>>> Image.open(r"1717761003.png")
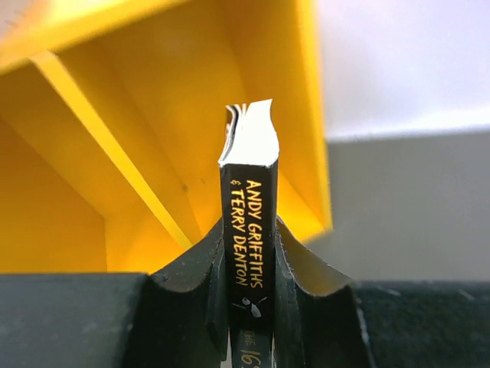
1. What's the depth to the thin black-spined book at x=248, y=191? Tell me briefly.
Somewhere near 0.09 m.
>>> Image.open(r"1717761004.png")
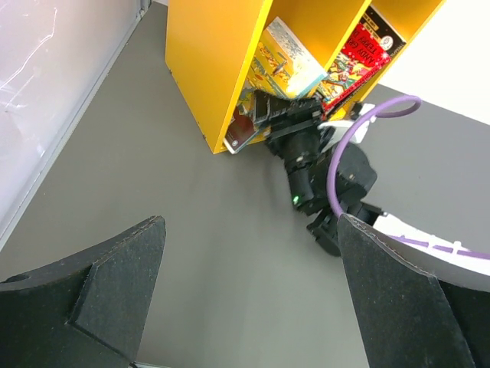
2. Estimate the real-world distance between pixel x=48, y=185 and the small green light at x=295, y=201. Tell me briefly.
Best guess: 0.35 m.
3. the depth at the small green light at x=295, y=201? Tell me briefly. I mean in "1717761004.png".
Close to 0.41 m.
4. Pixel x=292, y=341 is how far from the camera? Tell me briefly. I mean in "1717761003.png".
It's roughly 0.07 m from the lens.
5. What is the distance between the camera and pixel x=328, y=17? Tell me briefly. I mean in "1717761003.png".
0.41 m.
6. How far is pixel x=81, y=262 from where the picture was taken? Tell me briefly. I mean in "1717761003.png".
Somewhere near 0.40 m.
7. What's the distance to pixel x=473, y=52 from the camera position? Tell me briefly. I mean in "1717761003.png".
It's 0.42 m away.
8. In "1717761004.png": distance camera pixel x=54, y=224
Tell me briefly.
About 0.40 m from the camera.
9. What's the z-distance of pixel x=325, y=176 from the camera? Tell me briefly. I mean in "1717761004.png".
Its depth is about 0.36 m.
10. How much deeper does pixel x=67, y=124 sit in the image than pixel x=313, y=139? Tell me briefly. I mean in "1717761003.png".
By about 0.11 m.
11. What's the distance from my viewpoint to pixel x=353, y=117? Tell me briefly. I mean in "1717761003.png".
It's about 0.52 m away.
